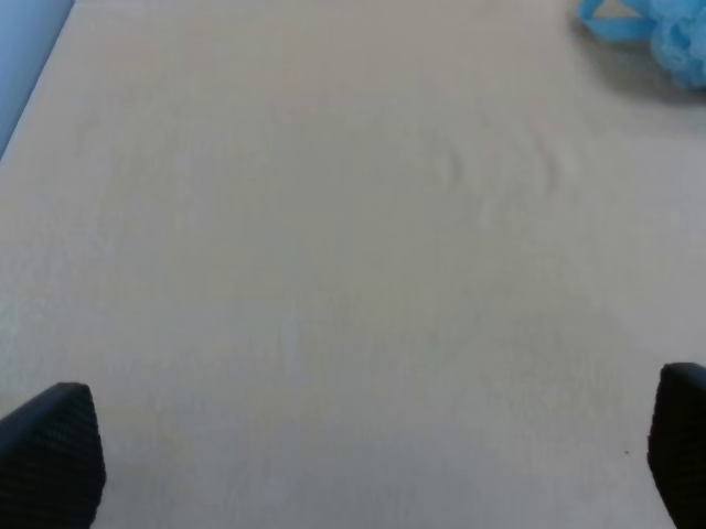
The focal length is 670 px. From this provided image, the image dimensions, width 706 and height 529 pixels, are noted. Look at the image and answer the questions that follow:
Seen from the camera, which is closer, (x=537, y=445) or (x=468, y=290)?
(x=537, y=445)

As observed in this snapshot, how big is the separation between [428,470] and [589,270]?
165 millimetres

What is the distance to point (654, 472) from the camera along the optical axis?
4.77 inches

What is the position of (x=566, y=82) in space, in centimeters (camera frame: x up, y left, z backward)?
(13.9, -15.9, -51.3)

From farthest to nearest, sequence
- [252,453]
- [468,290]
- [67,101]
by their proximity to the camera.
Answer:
[67,101] > [468,290] > [252,453]

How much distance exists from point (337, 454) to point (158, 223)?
0.191 m

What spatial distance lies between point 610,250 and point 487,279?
0.084m

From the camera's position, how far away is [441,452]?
359mm

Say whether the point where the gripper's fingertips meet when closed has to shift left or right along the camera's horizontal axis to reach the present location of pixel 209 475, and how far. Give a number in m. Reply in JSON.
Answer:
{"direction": "left", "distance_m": 0.080}

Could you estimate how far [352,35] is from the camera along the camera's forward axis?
53.9 cm

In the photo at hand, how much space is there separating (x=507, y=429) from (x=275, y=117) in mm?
272

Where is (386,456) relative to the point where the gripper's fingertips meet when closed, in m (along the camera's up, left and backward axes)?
(-0.073, -0.012, -0.237)

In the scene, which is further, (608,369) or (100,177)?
(100,177)

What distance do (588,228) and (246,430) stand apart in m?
0.250

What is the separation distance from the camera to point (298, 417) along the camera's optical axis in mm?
368

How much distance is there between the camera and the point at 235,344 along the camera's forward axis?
0.391 metres

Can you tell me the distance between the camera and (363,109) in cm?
49.5

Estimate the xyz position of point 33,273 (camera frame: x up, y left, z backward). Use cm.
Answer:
(-0.5, 19.7, -41.5)

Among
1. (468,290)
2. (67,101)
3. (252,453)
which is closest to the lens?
(252,453)

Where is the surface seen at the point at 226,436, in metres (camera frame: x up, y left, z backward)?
(-0.092, 0.069, -0.362)

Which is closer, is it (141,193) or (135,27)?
(141,193)

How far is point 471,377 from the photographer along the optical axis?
1.255ft

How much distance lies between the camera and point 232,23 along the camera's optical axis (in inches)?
21.44

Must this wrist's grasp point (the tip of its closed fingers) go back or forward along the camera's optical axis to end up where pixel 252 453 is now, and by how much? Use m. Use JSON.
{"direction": "forward", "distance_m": 0.237}

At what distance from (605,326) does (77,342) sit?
1.009 feet

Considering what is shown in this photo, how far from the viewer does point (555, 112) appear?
496mm

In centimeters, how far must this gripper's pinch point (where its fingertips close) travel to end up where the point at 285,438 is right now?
25.4
